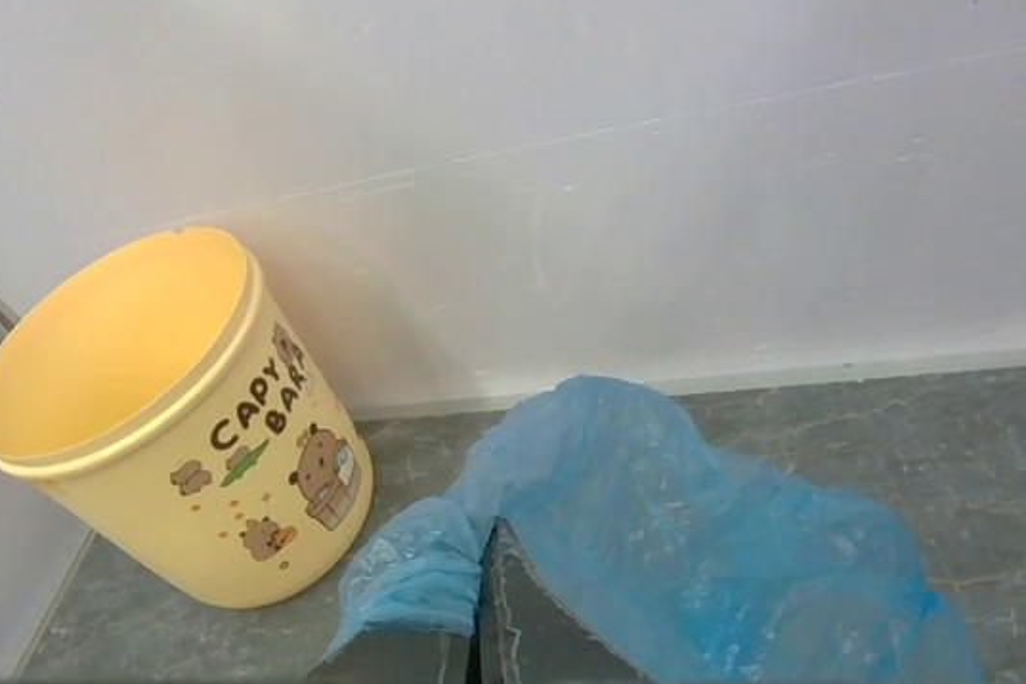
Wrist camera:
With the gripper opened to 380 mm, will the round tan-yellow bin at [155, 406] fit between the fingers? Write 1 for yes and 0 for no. 1
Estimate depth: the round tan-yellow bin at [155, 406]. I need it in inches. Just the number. 20.4
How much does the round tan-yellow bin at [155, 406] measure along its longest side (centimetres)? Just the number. 30.7
